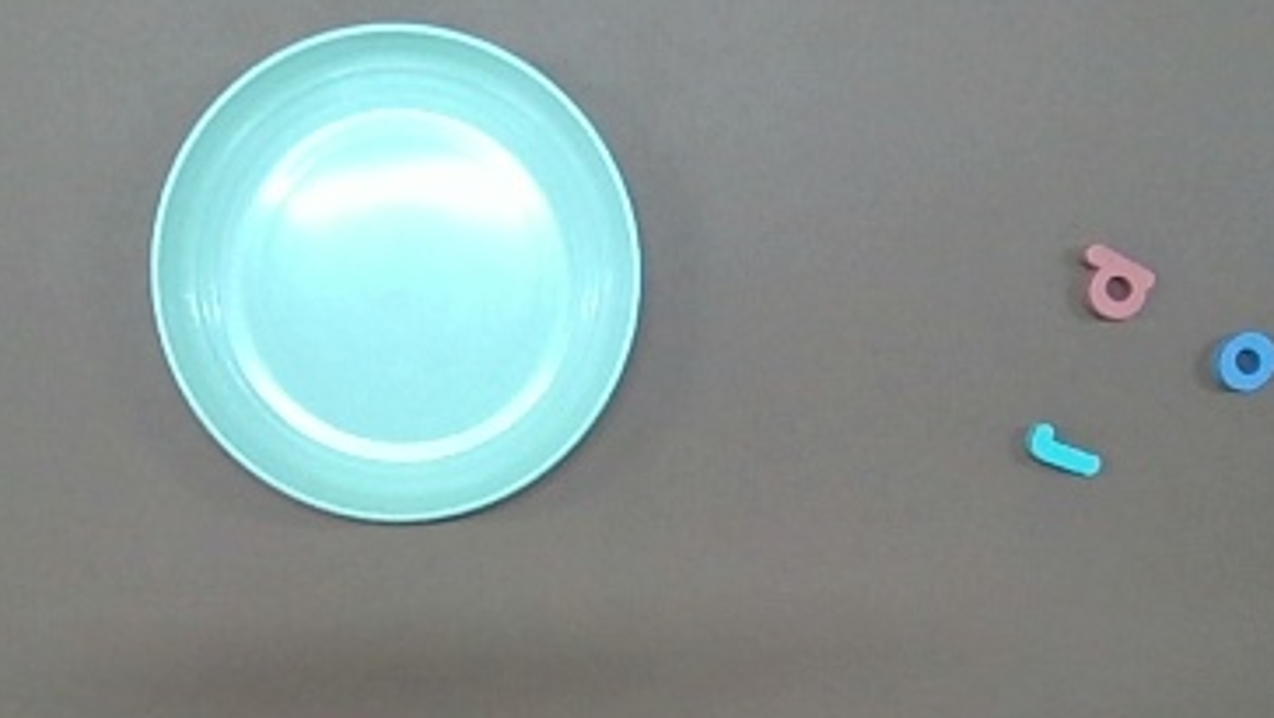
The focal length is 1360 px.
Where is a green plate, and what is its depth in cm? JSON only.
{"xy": [400, 274], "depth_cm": 56.5}
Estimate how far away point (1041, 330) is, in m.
0.577
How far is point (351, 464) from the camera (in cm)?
56.9
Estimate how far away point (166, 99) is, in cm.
55.8
